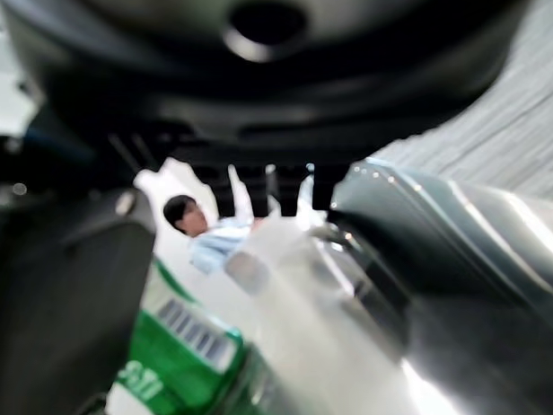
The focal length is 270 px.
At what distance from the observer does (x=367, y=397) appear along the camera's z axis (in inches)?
5.15

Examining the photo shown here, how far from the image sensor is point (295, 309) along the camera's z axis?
0.17m

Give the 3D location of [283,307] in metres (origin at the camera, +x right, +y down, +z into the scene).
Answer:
(0.005, 0.066, 0.176)

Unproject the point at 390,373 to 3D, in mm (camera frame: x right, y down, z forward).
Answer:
(60, 87, 137)

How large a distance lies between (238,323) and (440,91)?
0.18 m

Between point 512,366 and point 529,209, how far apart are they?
6.7 cm

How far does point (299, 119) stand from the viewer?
0.06m

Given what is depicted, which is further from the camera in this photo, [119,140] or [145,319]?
[145,319]

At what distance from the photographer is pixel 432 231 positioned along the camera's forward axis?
0.376 ft

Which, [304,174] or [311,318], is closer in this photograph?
[304,174]

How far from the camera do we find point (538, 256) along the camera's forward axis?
0.09m

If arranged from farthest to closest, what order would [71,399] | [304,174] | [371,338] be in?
[371,338]
[304,174]
[71,399]

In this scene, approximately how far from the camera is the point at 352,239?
15.1cm

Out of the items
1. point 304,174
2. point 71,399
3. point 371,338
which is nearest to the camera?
point 71,399

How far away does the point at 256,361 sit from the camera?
0.12m

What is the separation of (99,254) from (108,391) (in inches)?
1.30

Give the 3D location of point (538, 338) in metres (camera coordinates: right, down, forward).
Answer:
(0.098, 0.049, 0.097)

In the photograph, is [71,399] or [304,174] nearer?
[71,399]

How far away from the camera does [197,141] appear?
0.214ft

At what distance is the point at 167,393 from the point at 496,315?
15.1 cm

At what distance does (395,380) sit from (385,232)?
0.254 feet

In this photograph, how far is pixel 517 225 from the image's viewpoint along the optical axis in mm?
99
